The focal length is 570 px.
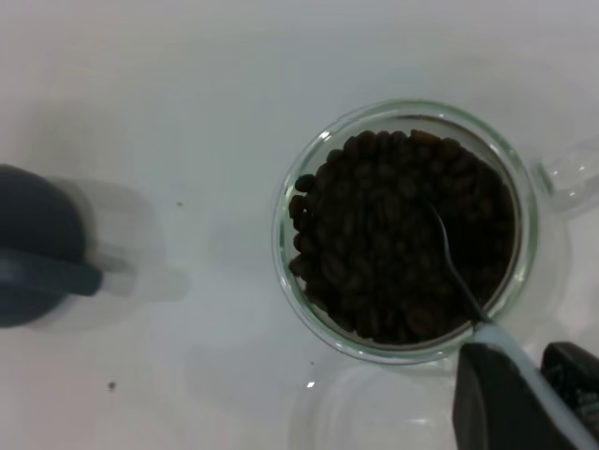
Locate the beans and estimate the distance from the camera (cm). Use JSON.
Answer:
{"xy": [374, 234], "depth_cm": 19.8}

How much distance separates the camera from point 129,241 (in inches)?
12.91

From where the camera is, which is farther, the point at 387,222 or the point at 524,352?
the point at 524,352

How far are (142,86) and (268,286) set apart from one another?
15.0 cm

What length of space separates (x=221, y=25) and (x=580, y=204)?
213 millimetres

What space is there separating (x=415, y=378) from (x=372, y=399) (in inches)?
0.86

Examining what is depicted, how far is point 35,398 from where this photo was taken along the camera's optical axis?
0.34m

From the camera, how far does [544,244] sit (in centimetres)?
23.7

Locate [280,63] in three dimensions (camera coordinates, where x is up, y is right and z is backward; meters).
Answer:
(0.090, -0.008, -0.307)

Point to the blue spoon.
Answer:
(524, 366)

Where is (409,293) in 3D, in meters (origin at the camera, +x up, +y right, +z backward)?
(-0.022, 0.039, -0.193)

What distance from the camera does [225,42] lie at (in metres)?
0.33

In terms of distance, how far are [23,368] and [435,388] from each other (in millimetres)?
245

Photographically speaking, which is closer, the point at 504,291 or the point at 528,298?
the point at 504,291

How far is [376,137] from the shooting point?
0.21m

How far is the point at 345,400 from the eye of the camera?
260mm

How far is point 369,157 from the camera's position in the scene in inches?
8.23

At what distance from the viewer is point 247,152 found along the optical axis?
0.31 metres

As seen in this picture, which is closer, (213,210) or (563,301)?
(563,301)
